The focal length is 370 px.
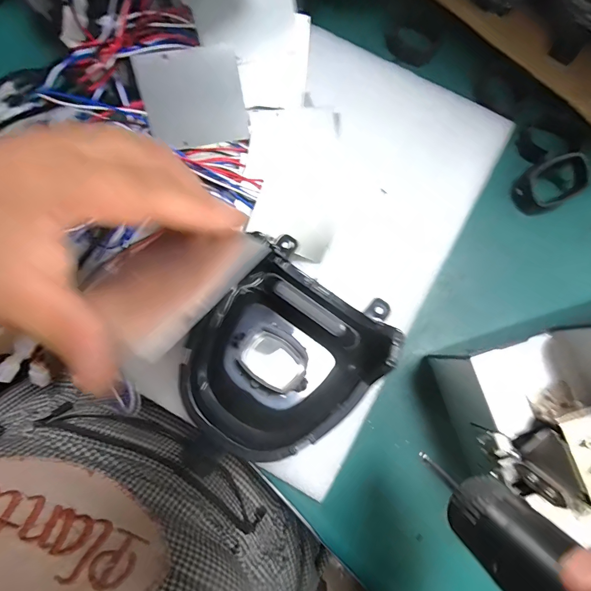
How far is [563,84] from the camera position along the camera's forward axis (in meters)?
0.322

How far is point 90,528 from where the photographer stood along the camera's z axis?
8.27 inches

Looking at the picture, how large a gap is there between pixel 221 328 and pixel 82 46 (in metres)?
0.231

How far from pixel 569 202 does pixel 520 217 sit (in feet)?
0.165

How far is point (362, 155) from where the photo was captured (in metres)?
0.305

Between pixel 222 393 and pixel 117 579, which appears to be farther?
pixel 222 393

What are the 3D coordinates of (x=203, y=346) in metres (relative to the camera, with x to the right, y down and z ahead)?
(-0.063, 0.035, 0.251)

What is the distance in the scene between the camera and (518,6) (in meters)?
0.311

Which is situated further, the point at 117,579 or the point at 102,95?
the point at 102,95

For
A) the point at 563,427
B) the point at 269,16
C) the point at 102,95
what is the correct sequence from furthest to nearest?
the point at 102,95, the point at 269,16, the point at 563,427

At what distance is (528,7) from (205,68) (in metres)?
0.280

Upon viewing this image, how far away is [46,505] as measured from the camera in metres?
0.209

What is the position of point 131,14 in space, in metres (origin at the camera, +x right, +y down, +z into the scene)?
(-0.107, -0.183, 0.239)

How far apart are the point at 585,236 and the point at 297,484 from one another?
31.5 cm

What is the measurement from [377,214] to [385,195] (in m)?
0.017

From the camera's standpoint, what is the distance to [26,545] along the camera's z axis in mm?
189

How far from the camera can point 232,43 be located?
0.250 meters

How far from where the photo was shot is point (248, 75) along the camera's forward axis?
0.262m

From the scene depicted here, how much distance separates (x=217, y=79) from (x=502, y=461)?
0.307 meters

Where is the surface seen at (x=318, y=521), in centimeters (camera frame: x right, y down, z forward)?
(1.8, 17.1, 27.7)

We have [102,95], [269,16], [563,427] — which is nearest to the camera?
[563,427]

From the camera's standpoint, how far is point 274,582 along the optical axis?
0.964 ft

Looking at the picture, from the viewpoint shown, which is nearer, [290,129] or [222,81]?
[222,81]
